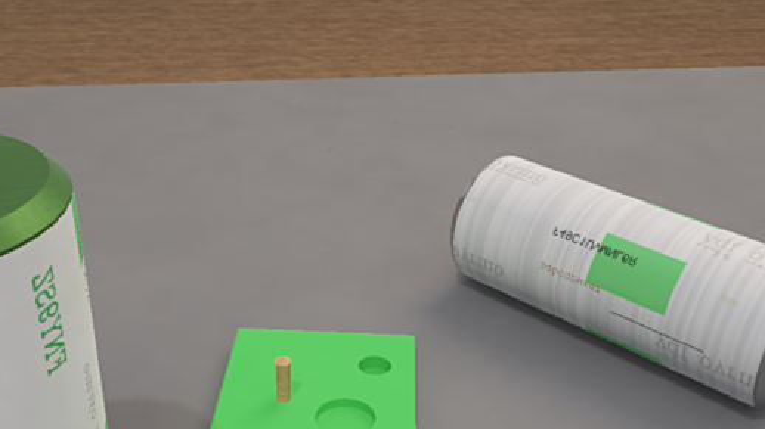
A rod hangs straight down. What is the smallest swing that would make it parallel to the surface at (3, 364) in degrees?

0 deg

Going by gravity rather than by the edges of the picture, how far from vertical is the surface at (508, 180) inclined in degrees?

67 deg

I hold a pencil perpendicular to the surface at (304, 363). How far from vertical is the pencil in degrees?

0 deg

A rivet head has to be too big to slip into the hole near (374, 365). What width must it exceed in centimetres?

1.2 centimeters

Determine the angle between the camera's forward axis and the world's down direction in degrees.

63 deg

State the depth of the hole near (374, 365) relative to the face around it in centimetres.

0.5 centimeters

